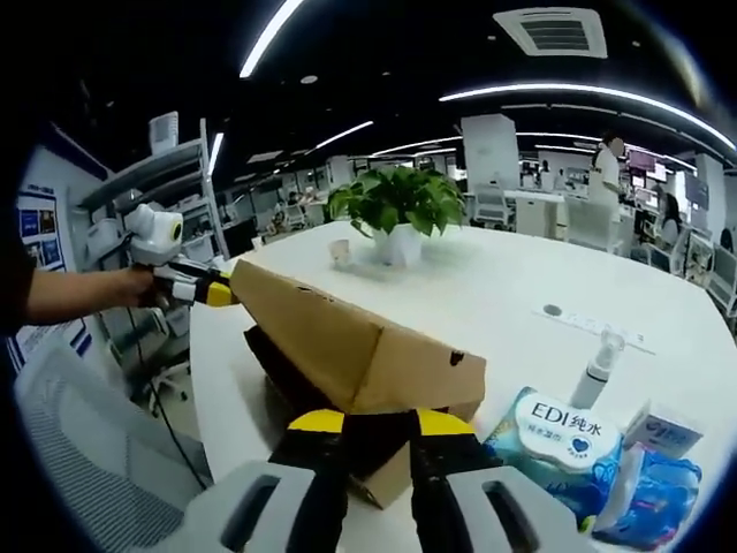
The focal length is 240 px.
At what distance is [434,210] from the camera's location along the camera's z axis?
0.620 meters

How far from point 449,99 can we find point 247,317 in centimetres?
478.2

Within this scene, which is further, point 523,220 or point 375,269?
point 523,220

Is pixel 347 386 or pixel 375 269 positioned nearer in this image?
pixel 347 386

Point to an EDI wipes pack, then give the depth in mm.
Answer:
(559, 426), 143 mm

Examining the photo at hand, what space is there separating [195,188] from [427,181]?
137.69 inches

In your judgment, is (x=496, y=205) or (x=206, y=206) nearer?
(x=206, y=206)

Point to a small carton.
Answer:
[662, 432]

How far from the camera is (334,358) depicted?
9.9cm

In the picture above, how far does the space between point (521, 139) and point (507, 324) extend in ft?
21.901

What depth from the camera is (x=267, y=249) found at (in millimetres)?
1328

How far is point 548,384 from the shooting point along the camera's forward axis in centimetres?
25.5

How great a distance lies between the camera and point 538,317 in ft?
1.279

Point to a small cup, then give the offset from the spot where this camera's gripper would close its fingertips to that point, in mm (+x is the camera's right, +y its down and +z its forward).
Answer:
[340, 251], offset (-144, -198, 631)

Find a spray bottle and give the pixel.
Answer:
(599, 357)

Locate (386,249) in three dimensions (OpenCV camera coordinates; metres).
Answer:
(0.013, -0.139, 0.712)

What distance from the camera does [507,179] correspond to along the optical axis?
14.405 ft

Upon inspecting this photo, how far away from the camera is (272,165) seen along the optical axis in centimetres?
529.6

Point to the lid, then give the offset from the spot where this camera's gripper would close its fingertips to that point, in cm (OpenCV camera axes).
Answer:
[334,340], offset (-3.2, -3.6, -2.5)

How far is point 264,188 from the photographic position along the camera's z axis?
5.393 meters

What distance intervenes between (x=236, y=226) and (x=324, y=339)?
2728mm

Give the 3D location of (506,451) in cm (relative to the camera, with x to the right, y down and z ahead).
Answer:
(10.2, 12.7, 15.2)

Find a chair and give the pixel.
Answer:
(81,449)
